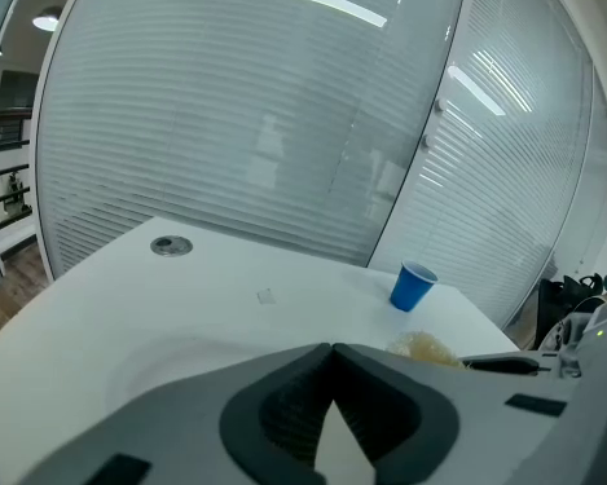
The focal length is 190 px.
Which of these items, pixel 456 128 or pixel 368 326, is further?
pixel 456 128

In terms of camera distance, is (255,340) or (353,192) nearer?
(255,340)

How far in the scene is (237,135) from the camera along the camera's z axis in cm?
35.7

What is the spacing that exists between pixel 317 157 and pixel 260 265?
243mm

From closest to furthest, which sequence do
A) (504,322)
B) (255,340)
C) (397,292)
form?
(255,340), (397,292), (504,322)

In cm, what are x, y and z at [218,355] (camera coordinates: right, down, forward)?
(-8.1, 10.2, 16.0)

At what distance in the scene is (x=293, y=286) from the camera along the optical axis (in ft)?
0.950

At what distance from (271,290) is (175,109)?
40.8 centimetres

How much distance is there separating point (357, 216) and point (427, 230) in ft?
0.706

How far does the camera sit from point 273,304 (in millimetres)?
245

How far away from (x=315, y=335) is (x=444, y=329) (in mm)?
247

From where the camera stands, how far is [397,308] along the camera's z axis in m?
0.303

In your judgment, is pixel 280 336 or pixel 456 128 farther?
pixel 456 128

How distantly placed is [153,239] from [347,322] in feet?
1.078

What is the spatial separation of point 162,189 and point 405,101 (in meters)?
0.567

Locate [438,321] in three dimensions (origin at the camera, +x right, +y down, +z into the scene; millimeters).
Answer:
(245, 148, 293)

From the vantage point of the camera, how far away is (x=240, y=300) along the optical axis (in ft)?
0.768

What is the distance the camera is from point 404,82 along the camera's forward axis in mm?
317

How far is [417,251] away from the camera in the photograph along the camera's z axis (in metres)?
0.490

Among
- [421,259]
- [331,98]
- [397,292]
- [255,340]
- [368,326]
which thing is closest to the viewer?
[255,340]

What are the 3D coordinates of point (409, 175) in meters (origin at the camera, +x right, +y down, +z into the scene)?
(0.240, -0.157, 0.394)

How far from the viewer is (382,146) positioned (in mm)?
376

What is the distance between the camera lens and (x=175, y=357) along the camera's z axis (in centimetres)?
14.2
